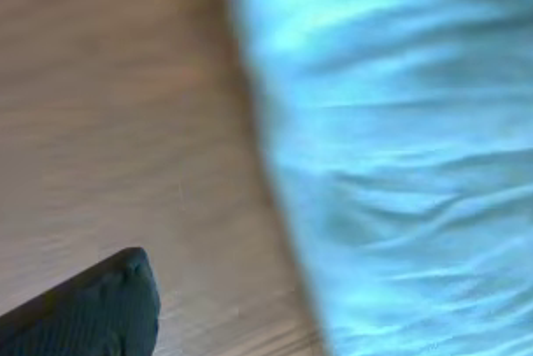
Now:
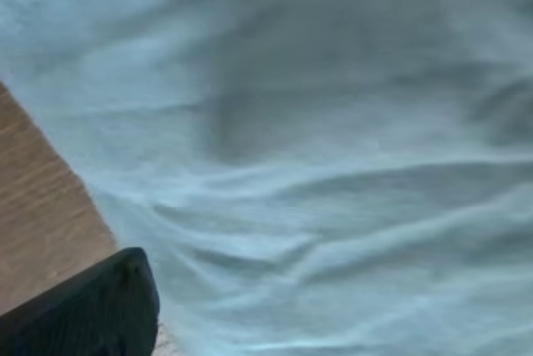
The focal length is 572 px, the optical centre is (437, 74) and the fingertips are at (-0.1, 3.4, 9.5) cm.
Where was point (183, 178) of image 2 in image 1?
[381, 152]
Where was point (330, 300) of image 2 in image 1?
[457, 241]
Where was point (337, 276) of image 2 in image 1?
[465, 223]
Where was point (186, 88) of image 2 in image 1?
[408, 92]
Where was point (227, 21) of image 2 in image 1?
[440, 53]
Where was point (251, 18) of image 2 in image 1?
[455, 52]
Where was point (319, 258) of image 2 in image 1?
[455, 210]
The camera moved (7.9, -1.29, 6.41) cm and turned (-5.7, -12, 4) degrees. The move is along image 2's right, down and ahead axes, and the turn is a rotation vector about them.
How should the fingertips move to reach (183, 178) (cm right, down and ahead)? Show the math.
Match in image 1: (381, 152)
Lens distortion: small
With the camera's turn undone = (381, 152) rotated by (5.7, 12, -4) degrees = (505, 94)
Disparity in x = 505 − 183 = 322 px
Pixels from centre = 505 − 437 = 68 px
Depth = (focal length × move right − pixels from centre × move ahead) / disparity = (572 × 7.9 − 68 × 6.41) / 322 = (4518.8 − 435.88) / 322 = 4082.92 / 322 = 12.7 cm
Right of the camera = (x − centre x) × depth / focal length = (183 − 437) × 12.7 / 572 = -5.6 cm
Down from the camera = (y − centre y) × depth / focal length = (178 − 74) × 12.7 / 572 = 2.3 cm
From the fingertips = (right, down, depth) − fingertips = (-5.6, 2.3, 12.7) − (-0.1, 3.4, 9.5) = (-5.5, -1.1, 3.2) cm
Between the fingers? no
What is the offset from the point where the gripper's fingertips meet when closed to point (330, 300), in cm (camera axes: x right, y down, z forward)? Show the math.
Match in image 1: (457, 241)
Lens distortion: small
With the camera's turn undone = (457, 241) rotated by (5.7, 12, -4) degrees = (588, 179)
Disparity in x = 588 − 330 = 258 px
Pixels from centre = 588 − 437 = 151 px
Depth = (focal length × move right − pixels from centre × move ahead) / disparity = (572 × 7.9 − 151 × 6.41) / 258 = (4518.8 − 967.91) / 258 = 3550.89 / 258 = 13.8 cm
Right of the camera = (x − centre x) × depth / focal length = (330 − 437) × 13.8 / 572 = -2.6 cm
Down from the camera = (y − centre y) × depth / focal length = (300 − 74) × 13.8 / 572 = 5.5 cm
From the fingertips = (right, down, depth) − fingertips = (-2.6, 5.5, 13.8) − (-0.1, 3.4, 9.5) = (-2.5, 2.1, 4.3) cm
Between the fingers? no
